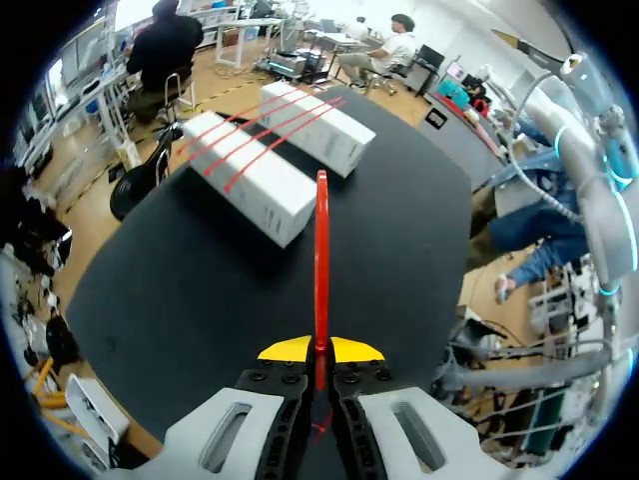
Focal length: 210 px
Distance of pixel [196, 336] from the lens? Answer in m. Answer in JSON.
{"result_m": 0.252}
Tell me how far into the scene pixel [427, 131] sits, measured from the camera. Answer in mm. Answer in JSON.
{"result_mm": 1469}
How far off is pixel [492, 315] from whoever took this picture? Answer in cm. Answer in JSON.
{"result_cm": 159.4}
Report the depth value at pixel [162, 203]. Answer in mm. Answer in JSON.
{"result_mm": 306}
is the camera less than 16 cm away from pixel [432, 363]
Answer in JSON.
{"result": false}
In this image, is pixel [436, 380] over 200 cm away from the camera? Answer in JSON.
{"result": false}
